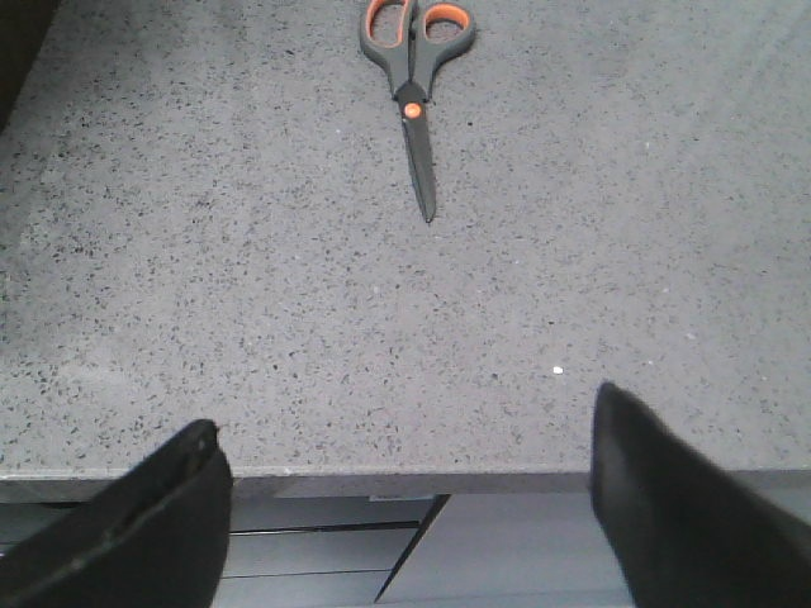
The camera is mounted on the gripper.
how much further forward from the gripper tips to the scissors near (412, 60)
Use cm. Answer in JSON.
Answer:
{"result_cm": 33.6}
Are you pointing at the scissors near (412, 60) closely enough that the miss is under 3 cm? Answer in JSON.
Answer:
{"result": false}
